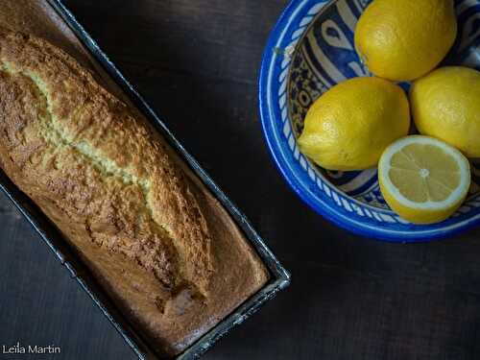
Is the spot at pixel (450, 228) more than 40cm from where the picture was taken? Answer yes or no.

Yes.

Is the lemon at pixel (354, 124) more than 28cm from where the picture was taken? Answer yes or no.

Yes.

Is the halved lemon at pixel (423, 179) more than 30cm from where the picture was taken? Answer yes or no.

Yes.

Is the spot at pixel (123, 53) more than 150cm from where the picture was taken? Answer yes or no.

No.

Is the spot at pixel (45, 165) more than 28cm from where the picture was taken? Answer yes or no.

Yes.

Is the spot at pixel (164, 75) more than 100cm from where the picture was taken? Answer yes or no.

No.

